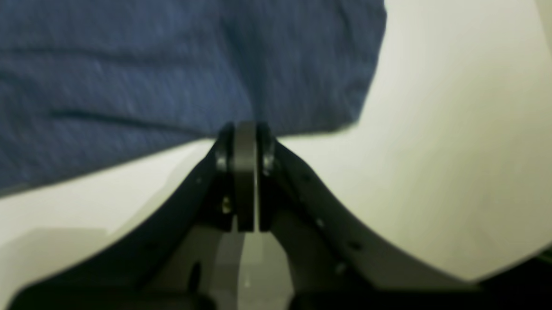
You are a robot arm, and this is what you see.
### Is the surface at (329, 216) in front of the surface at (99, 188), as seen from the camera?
Yes

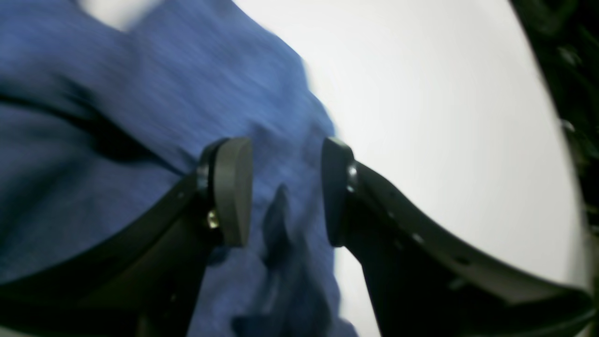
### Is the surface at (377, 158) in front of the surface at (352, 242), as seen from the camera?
No

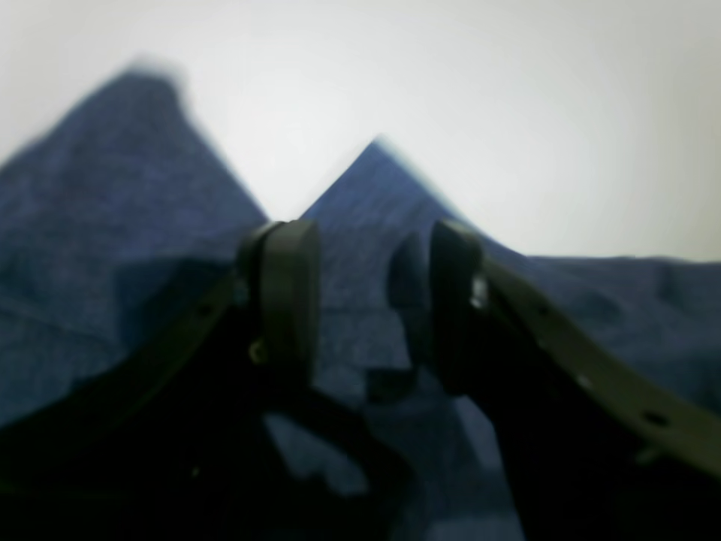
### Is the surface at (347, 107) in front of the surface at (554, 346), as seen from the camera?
No

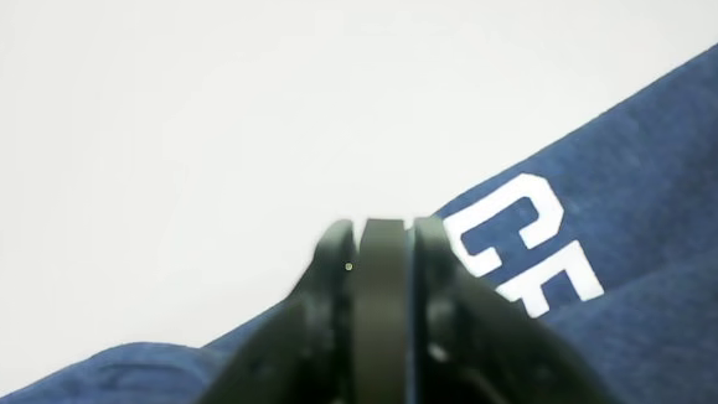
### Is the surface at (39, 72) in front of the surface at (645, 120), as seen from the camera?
No

